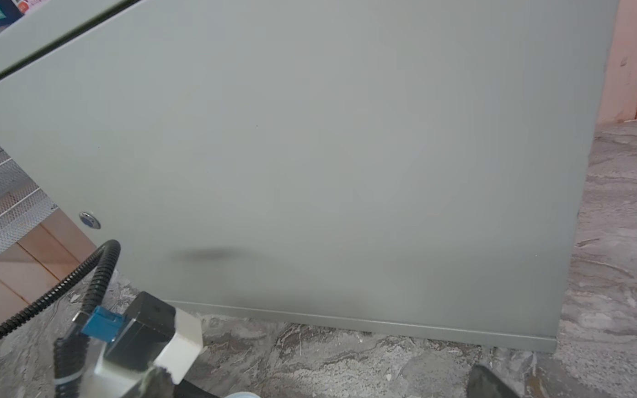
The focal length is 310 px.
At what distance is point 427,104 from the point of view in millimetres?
174

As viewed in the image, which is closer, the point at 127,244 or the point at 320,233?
the point at 320,233

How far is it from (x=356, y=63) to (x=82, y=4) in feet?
0.605

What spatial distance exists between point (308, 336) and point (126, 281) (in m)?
0.413

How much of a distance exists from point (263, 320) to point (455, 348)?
0.228 m

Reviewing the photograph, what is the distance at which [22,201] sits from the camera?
22.03 inches

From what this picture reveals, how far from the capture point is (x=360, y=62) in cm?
17.1

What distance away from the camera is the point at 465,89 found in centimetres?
16.3

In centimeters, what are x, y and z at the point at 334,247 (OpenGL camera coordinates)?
(1.3, -4.0, -27.0)

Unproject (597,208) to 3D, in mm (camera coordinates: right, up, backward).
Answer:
(326, -11, -359)

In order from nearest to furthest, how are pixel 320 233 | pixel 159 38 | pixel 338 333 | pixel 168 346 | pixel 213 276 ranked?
pixel 168 346 < pixel 159 38 < pixel 320 233 < pixel 338 333 < pixel 213 276

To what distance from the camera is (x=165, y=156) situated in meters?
0.268

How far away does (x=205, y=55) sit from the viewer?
198mm

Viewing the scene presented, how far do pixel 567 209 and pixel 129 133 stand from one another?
12.89 inches

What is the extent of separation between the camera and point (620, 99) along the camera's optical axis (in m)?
0.472

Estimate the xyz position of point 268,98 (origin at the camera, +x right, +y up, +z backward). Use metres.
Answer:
(-0.033, 0.061, -0.203)

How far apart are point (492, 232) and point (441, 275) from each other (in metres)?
0.057

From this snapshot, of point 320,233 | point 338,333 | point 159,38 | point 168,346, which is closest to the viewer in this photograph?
point 168,346

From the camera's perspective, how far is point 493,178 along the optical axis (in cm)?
18.7

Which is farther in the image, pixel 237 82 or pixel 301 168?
pixel 301 168

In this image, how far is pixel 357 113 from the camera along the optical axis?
190 mm

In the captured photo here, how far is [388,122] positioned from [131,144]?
0.736 feet
